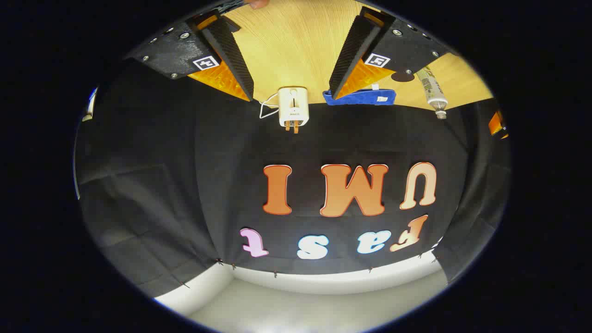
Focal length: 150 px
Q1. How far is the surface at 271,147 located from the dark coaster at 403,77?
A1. Approximately 79.1 centimetres

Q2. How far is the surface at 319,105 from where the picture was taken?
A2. Approximately 77.1 centimetres

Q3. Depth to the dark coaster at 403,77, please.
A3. Approximately 32.7 centimetres

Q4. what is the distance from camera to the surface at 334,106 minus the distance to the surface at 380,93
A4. Approximately 24.8 centimetres

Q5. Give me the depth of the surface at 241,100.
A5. Approximately 80.1 centimetres

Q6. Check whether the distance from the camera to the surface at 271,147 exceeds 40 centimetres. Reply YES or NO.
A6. YES

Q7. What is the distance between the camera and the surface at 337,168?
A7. Approximately 75.1 centimetres

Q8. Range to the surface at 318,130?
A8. Approximately 77.8 centimetres

